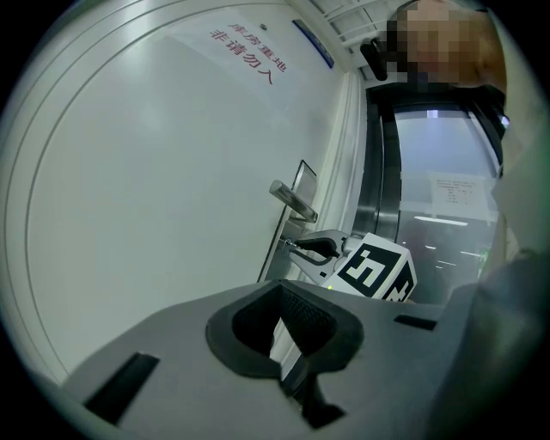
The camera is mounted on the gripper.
Length of the straight line joining point (271, 192) and point (319, 313)? Measure in m. Number only. 0.153
What distance separates point (231, 168) from point (233, 131)? Measure in m. Number only. 0.063
Point (231, 168) or point (320, 178): which one is farther away from the camera? point (320, 178)
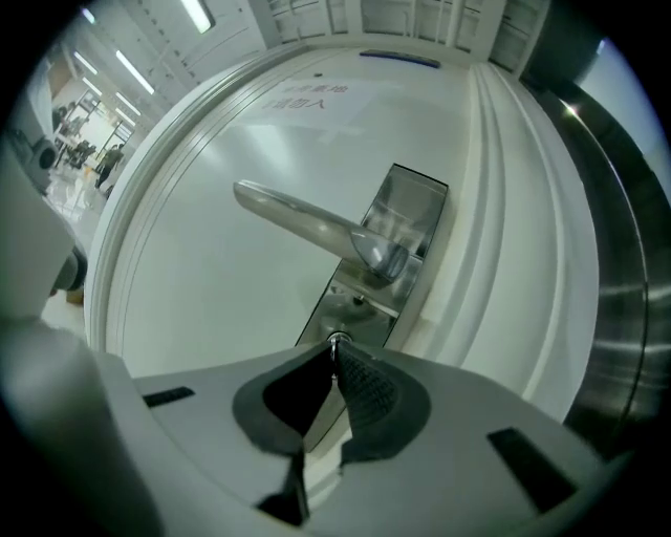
Length of the straight line joining point (398, 342) and point (254, 220)? Measure in m. Number only. 0.196
What distance separates point (253, 222) from point (442, 170)? Measure in m. Number only. 0.235
